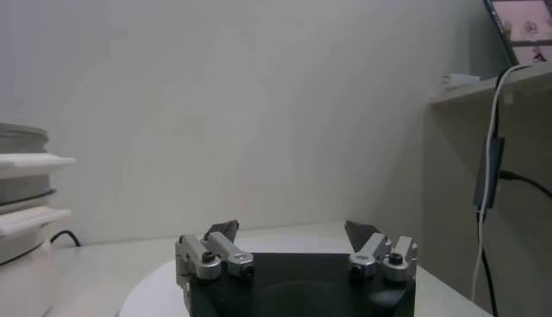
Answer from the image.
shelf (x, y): (x=483, y=87)
